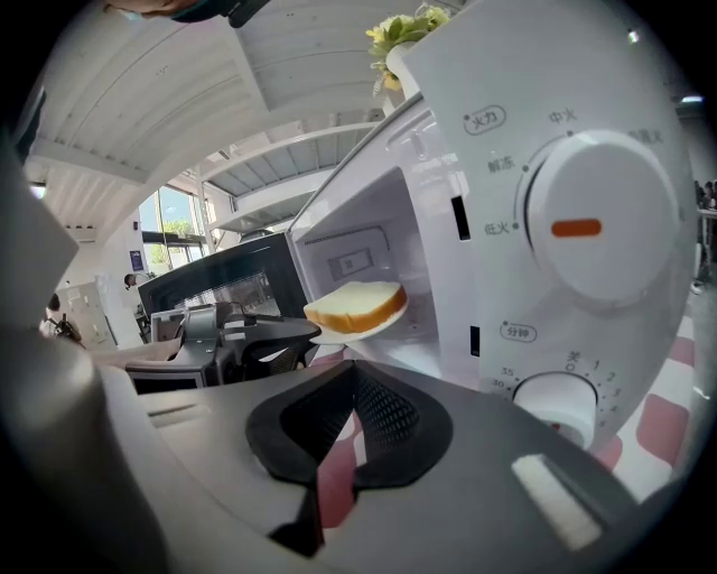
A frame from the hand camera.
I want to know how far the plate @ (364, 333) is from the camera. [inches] That's 6.5in.
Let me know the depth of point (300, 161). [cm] The depth is 130.8cm.
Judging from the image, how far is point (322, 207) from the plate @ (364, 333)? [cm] The distance is about 15.0cm.
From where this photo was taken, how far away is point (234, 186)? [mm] About 1260mm.
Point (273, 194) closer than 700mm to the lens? No.
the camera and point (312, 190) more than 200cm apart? No.
